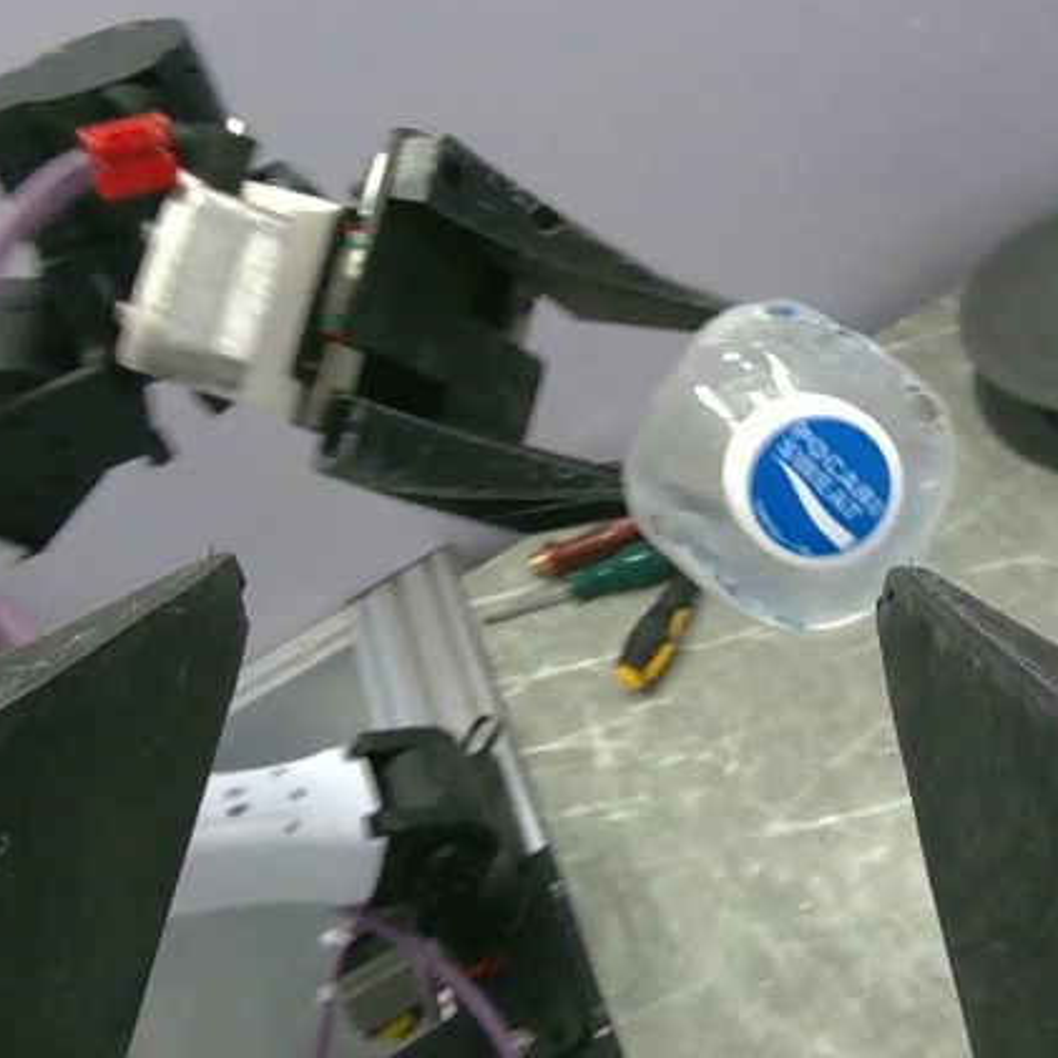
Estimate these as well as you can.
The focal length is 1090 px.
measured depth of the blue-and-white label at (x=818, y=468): 19 centimetres
